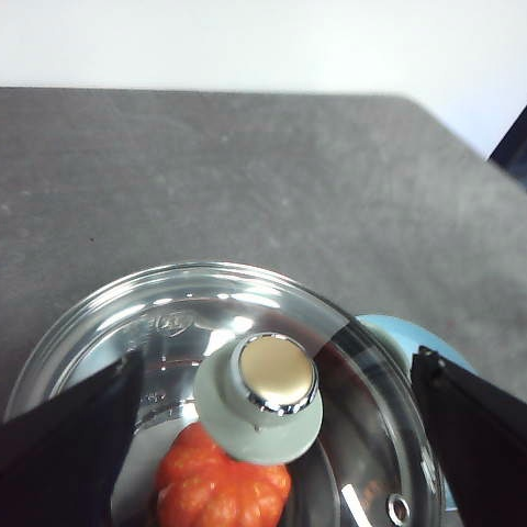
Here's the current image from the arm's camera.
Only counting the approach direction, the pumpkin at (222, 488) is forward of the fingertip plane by 0.105 m.
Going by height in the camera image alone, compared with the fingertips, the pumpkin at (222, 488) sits lower.
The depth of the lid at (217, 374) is 0.249 m.
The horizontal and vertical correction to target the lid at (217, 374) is 0.031 m left and 0.068 m down.
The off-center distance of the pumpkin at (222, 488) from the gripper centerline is 0.032 m left.
